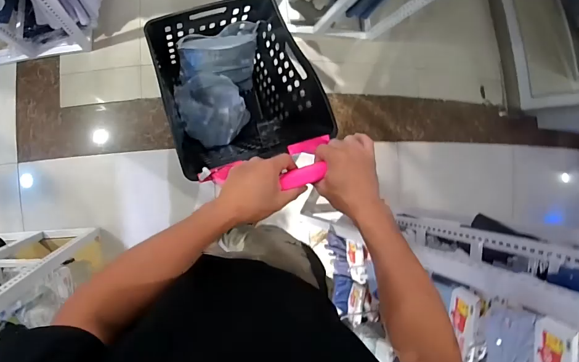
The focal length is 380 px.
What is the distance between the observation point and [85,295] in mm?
338

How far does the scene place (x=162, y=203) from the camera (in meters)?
1.456

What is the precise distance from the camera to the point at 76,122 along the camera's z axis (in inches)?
55.21

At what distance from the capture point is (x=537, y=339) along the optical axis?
0.386m

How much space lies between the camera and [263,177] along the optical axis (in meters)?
0.500

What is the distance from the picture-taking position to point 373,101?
172.8 centimetres

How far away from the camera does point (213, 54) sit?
1211 mm

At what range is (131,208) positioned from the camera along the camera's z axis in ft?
4.746

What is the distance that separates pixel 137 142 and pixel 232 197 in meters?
1.166

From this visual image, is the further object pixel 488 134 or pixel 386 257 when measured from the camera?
pixel 488 134

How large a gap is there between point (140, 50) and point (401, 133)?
4.117 feet

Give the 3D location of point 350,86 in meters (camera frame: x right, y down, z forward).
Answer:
(0.297, -0.441, 1.727)

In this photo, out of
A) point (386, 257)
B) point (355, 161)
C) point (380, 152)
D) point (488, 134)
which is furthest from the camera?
point (488, 134)

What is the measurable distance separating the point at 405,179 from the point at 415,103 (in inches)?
14.80

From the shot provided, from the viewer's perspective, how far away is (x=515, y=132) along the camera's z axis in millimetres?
2125

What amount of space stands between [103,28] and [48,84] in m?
0.347

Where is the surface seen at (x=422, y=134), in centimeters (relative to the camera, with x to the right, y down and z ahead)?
(68.8, -24.2, 184.2)

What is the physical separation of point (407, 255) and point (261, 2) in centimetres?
86.7

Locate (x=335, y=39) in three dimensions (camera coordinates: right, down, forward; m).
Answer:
(0.231, -0.651, 1.650)

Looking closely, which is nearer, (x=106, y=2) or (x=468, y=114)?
(x=106, y=2)

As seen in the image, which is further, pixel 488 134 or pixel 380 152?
pixel 488 134

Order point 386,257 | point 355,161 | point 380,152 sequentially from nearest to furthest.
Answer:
point 386,257
point 355,161
point 380,152

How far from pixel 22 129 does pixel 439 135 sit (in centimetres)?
201.6
